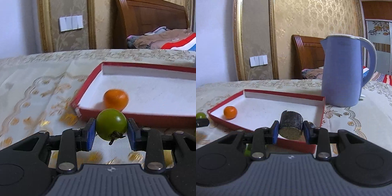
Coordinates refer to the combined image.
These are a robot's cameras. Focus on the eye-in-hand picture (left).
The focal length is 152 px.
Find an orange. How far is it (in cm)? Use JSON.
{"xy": [115, 99], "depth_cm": 25.6}
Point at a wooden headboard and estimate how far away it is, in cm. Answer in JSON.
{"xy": [144, 17], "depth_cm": 134.2}
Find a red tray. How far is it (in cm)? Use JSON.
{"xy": [173, 120], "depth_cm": 21.4}
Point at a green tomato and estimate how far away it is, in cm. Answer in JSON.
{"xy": [111, 122], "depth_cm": 13.7}
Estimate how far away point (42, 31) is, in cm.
77.0
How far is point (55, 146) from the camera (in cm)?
9.3
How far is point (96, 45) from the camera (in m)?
1.156
